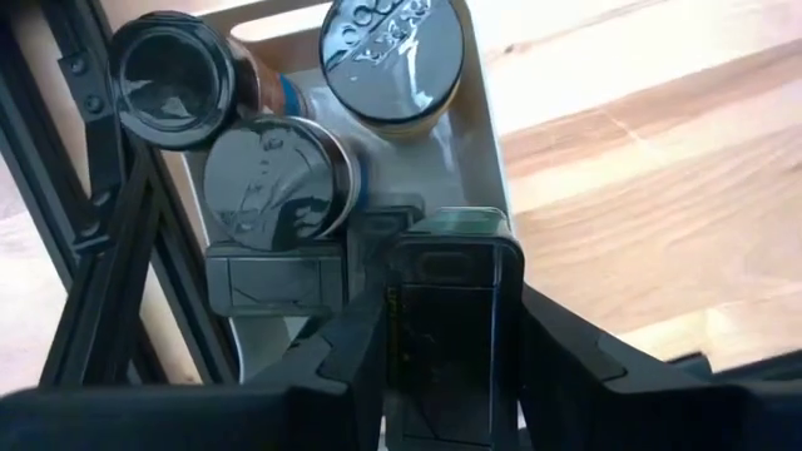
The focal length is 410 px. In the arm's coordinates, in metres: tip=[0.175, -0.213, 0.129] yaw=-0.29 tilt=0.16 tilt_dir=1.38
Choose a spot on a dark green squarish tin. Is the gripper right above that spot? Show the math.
Dark green squarish tin: pixel (445, 315)
Going straight down, the gripper lands at: (441, 299)
Gap right in the image ≈ 0.000 m
Gap up in the image ≈ 0.003 m
Image right, in the arm's axes = (cos(yaw), sin(yaw)) = (cos(-0.29), sin(-0.29)) = (0.958, -0.286)
Image up, in the arm's axes = (-sin(yaw), cos(yaw)) = (0.286, 0.958)
Move = gap right × image right + gap up × image up = 0.000 × (0.958, -0.286) + 0.003 × (0.286, 0.958) = (0.001, 0.003) m
New position = tip + move = (0.175, -0.213) + (0.001, 0.003) = (0.176, -0.210) m
Distance to move = √(0.001² + 0.003²) = 0.003 m
Lined up (within 0.02 m)? 0.003 < 0.02, so yes
